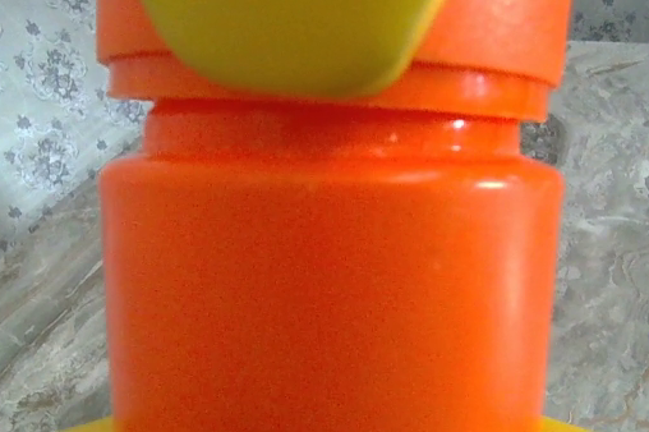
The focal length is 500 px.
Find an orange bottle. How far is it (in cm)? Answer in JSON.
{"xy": [331, 271], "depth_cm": 4.5}
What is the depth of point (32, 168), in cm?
49.1
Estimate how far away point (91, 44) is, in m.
0.515
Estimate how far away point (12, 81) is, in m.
0.459
